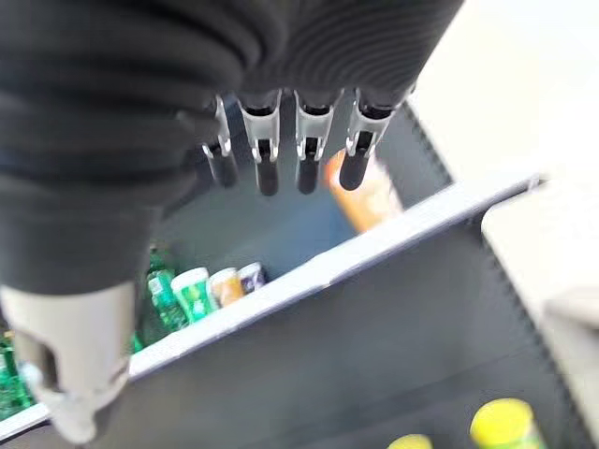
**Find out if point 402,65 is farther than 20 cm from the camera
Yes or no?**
No.

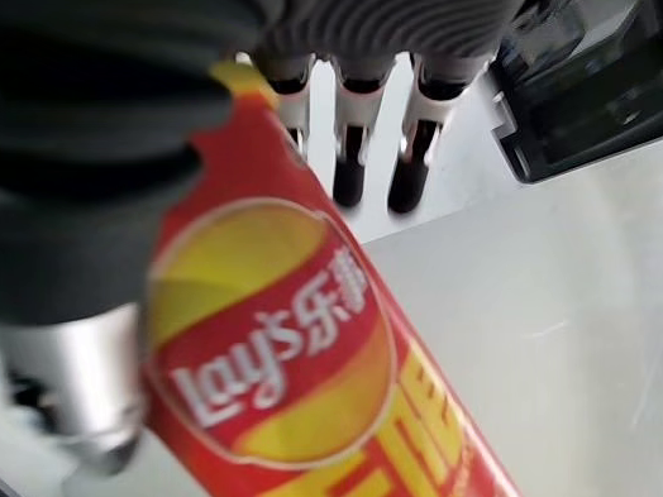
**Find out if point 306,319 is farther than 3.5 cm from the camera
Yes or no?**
Yes.

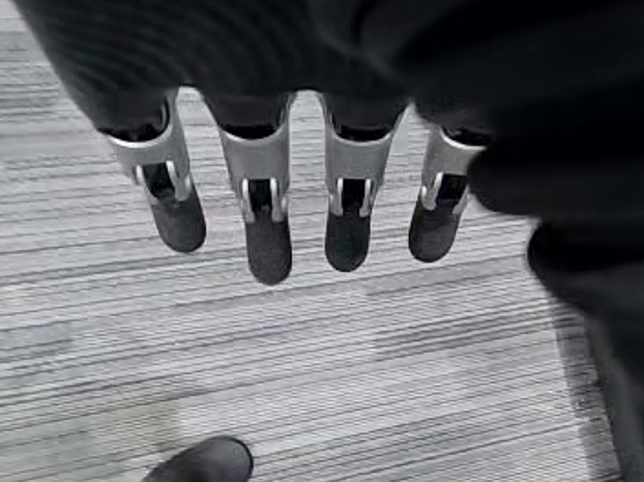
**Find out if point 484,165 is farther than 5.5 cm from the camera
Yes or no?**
Yes.

